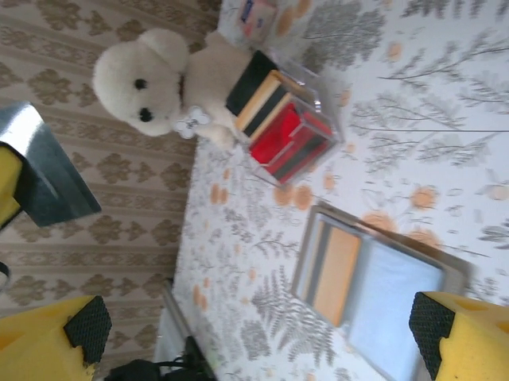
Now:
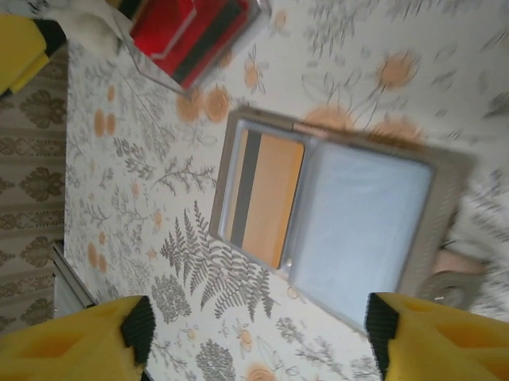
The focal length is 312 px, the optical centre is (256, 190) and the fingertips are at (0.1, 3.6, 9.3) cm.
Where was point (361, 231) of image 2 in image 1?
[396, 308]
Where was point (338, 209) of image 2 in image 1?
[381, 289]
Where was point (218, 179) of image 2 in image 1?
[300, 252]
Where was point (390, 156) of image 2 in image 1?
[416, 257]
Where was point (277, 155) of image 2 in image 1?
[341, 243]
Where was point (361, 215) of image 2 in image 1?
[396, 296]
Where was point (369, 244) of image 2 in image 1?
[402, 319]
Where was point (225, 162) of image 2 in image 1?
[305, 241]
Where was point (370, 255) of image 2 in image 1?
[402, 327]
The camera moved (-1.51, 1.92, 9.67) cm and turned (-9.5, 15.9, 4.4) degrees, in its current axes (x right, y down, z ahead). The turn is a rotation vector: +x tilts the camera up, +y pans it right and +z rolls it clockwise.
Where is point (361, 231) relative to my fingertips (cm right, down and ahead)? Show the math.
In image 1: (396, 308)
Lens distortion: small
Corrected for the turn = (396, 308) rotated by (9.5, -15.9, -4.4) degrees = (303, 238)
Shift in x = 303 - 361 = -58 px
Pixels from centre = 303 - 256 = 47 px
Depth = (focal length * move right - pixels from centre * move ahead) / shift = (312 * (-1.51) - 47 * 9.67) / (-58) = (-471.12 - 454.49) / (-58) = -925.61 / (-58) = 16.0 cm
Right of the camera = (x - centre x) * depth / focal length = (361 - 256) * 16.0 / 312 = 5.4 cm
Down from the camera = (y - centre y) * depth / focal length = (231 - 190) * 16.0 / 312 = 2.1 cm
Offset = (right, down, depth) - fingertips = (5.4, 2.1, 16.0) - (0.1, 3.6, 9.3) = (5.3, -1.5, 6.7) cm
Between the fingers? no
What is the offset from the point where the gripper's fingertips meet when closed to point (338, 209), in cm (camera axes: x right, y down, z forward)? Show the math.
In image 1: (381, 289)
Lens distortion: small
Corrected for the turn = (381, 289) rotated by (9.5, -15.9, -4.4) degrees = (290, 224)
Shift in x = 290 - 338 = -48 px
Pixels from centre = 290 - 256 = 34 px
Depth = (focal length * move right - pixels from centre * move ahead) / shift = (312 * (-1.51) - 34 * 9.67) / (-48) = (-471.12 - 328.78) / (-48) = -799.9 / (-48) = 16.7 cm
Right of the camera = (x - centre x) * depth / focal length = (338 - 256) * 16.7 / 312 = 4.4 cm
Down from the camera = (y - centre y) * depth / focal length = (209 - 190) * 16.7 / 312 = 1.0 cm
Offset = (right, down, depth) - fingertips = (4.4, 1.0, 16.7) - (0.1, 3.6, 9.3) = (4.3, -2.6, 7.4) cm
Between the fingers? no
